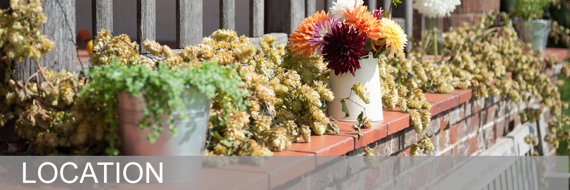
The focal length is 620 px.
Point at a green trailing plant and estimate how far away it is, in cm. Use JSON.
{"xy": [160, 90], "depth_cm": 114.2}
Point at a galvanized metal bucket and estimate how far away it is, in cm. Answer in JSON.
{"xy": [166, 139], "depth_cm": 118.9}
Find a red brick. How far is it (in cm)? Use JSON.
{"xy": [325, 145], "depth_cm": 147.8}
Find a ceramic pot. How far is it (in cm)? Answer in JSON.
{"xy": [345, 91], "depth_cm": 170.3}
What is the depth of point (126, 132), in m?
1.206
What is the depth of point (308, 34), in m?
1.662
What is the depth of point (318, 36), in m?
1.642
